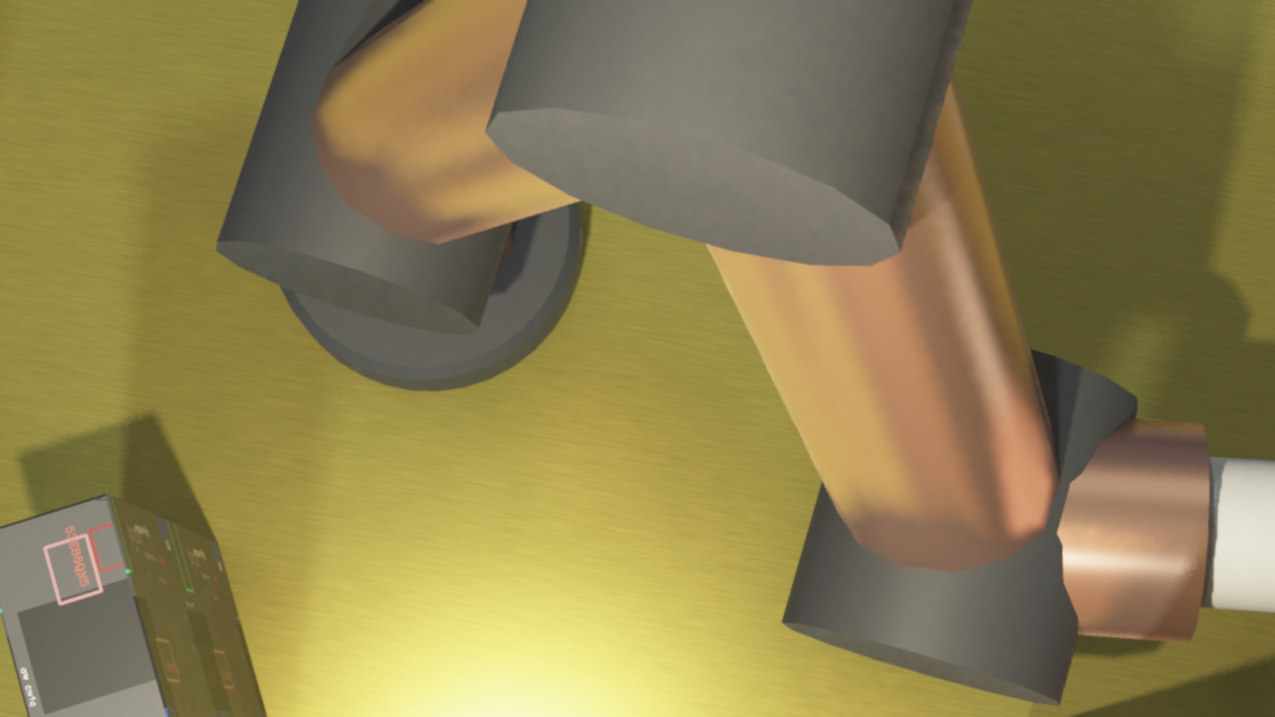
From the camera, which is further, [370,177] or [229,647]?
[229,647]

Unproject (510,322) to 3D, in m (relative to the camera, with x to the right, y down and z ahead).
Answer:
(-0.046, -0.013, 0.811)

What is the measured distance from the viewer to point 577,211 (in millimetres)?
821

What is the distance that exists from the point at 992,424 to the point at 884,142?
0.173 metres

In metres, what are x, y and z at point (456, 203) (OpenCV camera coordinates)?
(-0.049, -0.042, 0.602)

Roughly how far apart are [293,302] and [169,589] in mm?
142

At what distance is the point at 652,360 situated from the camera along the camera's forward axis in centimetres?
84.4

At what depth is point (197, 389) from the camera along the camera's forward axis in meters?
0.843

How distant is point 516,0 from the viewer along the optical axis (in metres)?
0.499

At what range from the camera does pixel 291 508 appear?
83.5 centimetres

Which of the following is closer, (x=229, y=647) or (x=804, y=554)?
(x=804, y=554)

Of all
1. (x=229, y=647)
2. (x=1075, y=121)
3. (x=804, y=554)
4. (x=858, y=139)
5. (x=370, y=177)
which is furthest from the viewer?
(x=1075, y=121)

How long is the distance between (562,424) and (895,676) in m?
0.155

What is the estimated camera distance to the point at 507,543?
83.3cm

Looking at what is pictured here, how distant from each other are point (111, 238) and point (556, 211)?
17.5 centimetres

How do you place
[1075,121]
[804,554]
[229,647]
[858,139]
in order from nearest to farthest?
[858,139], [804,554], [229,647], [1075,121]

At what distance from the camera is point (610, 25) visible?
0.420m

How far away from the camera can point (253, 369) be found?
2.769ft

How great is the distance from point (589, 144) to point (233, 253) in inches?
11.44

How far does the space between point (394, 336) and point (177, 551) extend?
11.7 centimetres

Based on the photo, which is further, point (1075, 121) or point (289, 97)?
point (1075, 121)

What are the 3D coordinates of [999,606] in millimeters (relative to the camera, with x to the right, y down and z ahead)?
(104, 71, 642)

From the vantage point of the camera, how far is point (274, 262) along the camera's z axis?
698 mm
